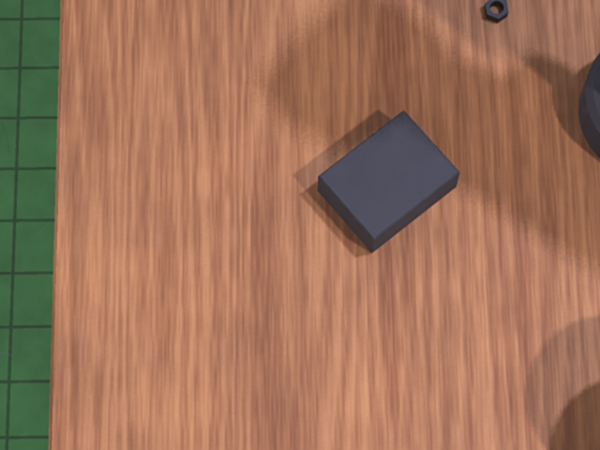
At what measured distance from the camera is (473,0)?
44.37 inches

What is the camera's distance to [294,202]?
42.76 inches

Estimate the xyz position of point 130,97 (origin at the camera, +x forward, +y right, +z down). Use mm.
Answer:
(1106, -98, -74)

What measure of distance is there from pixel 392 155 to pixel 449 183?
0.118ft

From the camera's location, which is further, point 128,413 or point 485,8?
point 485,8

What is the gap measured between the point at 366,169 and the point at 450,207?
0.187ft

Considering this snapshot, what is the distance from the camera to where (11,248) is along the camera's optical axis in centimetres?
175.6

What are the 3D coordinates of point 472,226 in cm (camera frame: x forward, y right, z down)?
(108.2, 9.8, 0.1)

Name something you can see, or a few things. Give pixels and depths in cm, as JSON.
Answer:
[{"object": "box", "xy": [387, 181], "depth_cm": 106.3}]

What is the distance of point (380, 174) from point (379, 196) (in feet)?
0.042

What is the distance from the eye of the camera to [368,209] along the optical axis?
105.8cm

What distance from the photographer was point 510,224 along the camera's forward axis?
1.082 metres

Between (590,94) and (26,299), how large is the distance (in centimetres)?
79.8

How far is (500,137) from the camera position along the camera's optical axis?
1.099m

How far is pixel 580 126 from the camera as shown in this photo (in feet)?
3.599

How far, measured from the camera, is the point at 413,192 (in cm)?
106.1
